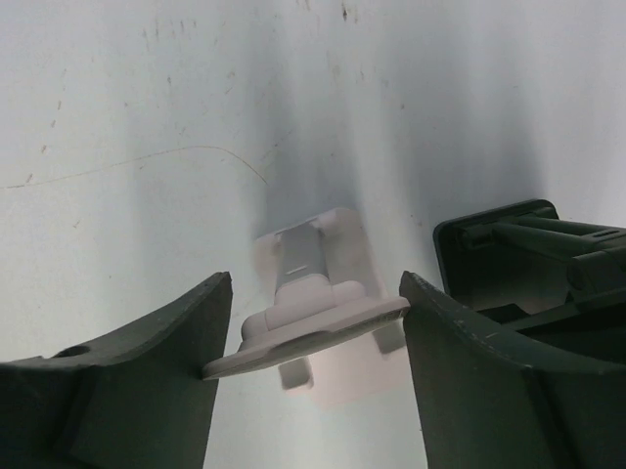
1. Please tell me the depth of pixel (146, 289) as seen from the camera. I need it in m. Round it. Tell me briefly.
0.23 meters.
2. Give me the depth of pixel (529, 157). I need it in m. Round it. Answer in a sentence.
Its depth is about 0.22 meters.
3. What's the distance to pixel (103, 363) from the camera position? I need it in m. Round it. Tell me briefly.
Depth: 0.06 meters.
